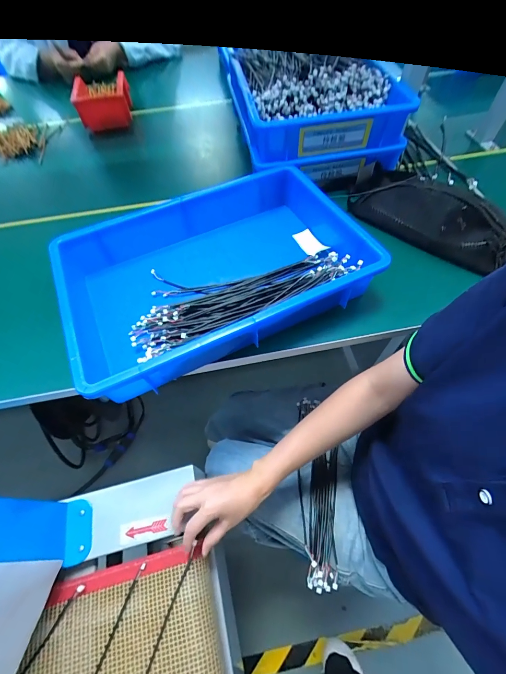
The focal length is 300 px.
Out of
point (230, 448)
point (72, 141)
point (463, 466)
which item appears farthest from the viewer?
point (72, 141)

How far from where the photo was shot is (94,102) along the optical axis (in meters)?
0.81

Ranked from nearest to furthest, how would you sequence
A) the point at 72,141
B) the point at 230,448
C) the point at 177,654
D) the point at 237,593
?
the point at 177,654, the point at 230,448, the point at 237,593, the point at 72,141

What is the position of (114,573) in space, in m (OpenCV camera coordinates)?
(-0.187, 0.320, 0.403)

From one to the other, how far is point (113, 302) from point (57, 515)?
1.043ft

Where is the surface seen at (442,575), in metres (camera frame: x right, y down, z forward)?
(0.176, 0.223, 0.276)

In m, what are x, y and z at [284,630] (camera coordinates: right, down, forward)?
(0.084, 0.773, 0.779)

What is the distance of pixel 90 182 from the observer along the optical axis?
1.04m

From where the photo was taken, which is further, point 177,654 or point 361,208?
point 361,208

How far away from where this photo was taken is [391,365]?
0.38 metres

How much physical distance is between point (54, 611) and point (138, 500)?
157 millimetres

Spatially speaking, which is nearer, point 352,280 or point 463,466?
point 463,466

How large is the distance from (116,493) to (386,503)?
1.237ft

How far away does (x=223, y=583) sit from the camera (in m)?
0.75

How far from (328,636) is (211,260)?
995mm

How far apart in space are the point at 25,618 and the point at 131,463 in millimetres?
748

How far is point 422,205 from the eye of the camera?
1.615 feet

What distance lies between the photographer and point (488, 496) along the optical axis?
0.24m

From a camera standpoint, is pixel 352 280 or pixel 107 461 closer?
pixel 352 280

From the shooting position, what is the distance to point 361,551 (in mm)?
451

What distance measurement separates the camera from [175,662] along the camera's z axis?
0.36 metres

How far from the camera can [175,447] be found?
3.631 ft

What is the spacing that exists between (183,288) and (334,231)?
266 mm
